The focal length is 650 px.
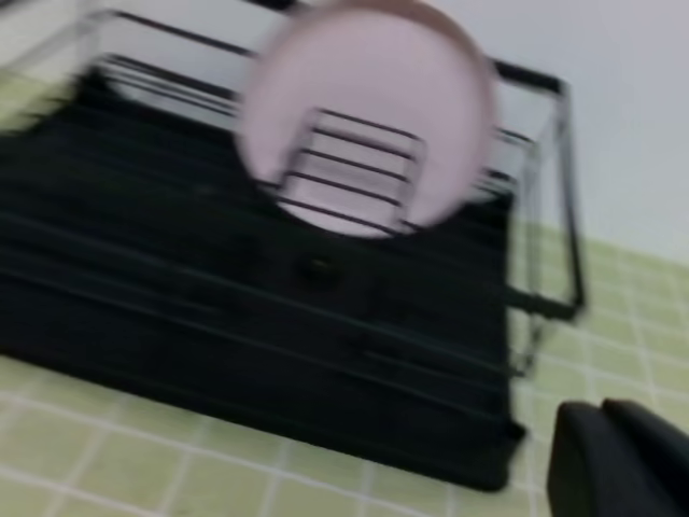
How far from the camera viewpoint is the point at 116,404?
389 mm

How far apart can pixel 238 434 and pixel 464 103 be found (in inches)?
11.78

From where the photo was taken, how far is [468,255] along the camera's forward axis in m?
0.563

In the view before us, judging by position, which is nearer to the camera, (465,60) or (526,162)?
(465,60)

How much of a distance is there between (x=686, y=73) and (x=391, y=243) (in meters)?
0.281

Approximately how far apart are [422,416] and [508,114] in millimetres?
311

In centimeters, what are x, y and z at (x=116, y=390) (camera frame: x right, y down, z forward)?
(-13.0, 6.8, 39.6)

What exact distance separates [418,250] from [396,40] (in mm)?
167

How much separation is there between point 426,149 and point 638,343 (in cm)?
23.9

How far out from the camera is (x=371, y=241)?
0.547 metres

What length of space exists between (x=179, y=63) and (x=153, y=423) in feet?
1.215

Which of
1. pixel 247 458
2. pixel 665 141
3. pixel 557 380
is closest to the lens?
pixel 247 458

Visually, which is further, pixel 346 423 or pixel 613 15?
pixel 613 15

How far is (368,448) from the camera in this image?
396 mm

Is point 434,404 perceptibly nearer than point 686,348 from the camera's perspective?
Yes

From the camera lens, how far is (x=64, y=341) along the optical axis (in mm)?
401

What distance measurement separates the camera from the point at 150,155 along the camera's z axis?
566 mm

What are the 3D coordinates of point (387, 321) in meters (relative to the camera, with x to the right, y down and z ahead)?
(0.040, 0.032, 0.480)

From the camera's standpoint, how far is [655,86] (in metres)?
0.556

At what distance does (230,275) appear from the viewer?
0.478m

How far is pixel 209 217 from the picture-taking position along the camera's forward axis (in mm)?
339

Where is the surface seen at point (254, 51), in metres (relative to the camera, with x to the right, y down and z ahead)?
(-0.071, -0.205, 0.596)

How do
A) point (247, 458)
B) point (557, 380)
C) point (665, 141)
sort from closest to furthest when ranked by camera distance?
point (247, 458) < point (557, 380) < point (665, 141)
